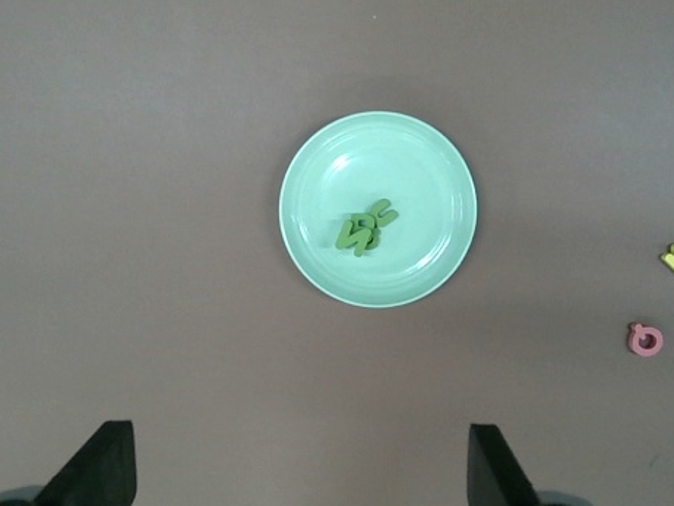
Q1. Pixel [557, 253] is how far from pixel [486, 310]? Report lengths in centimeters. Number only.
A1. 9.6

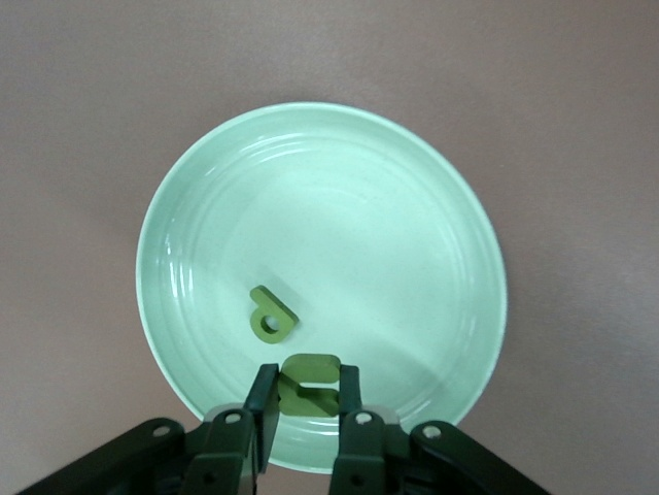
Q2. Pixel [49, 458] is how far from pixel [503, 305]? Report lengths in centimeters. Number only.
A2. 34.4

